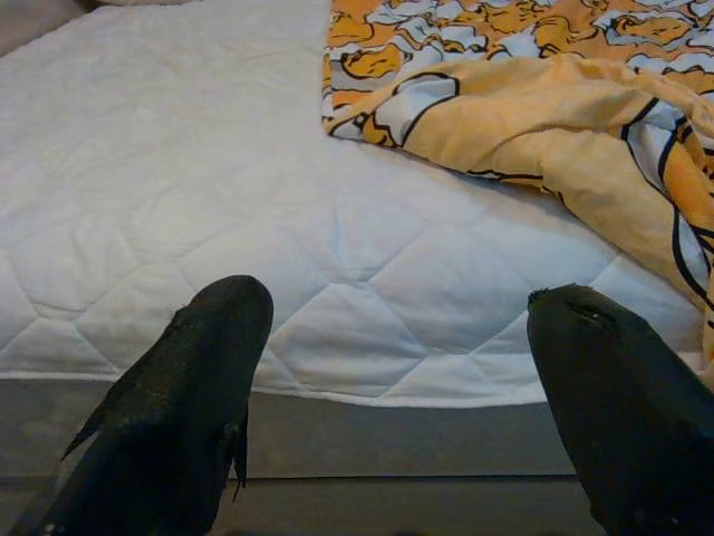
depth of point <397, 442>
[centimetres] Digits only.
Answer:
51.6
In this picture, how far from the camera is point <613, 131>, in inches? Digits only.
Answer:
16.6
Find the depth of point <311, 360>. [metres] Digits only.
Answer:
0.426
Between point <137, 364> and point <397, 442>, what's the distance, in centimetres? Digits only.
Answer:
48.8
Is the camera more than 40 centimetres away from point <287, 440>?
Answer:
yes
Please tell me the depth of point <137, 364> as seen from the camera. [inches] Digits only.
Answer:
2.7
